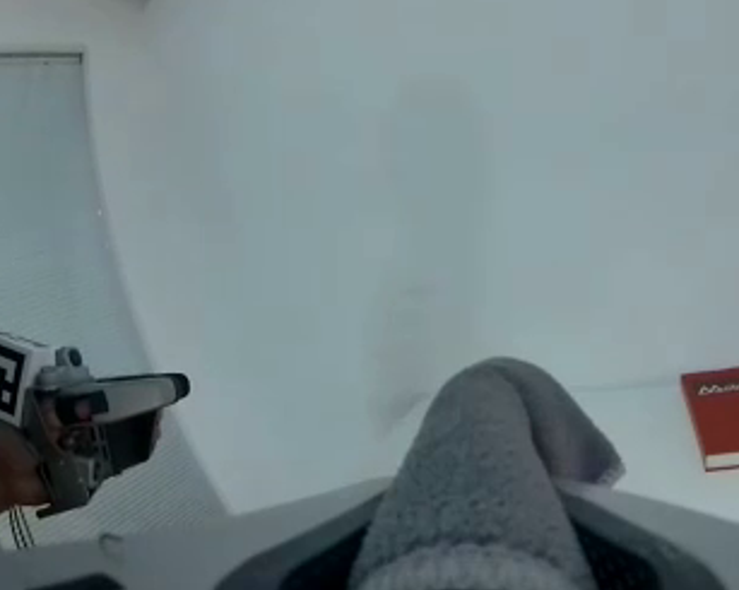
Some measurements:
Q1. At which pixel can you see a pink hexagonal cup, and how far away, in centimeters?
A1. This photo doesn't show any pink hexagonal cup.

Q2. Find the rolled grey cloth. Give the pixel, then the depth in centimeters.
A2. x=480, y=497, 6 cm

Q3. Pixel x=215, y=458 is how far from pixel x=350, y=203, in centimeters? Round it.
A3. 122 cm

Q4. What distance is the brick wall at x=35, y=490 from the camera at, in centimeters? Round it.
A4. I can't tell, because I don't see any brick wall.

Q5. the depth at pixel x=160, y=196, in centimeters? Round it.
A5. 129 cm

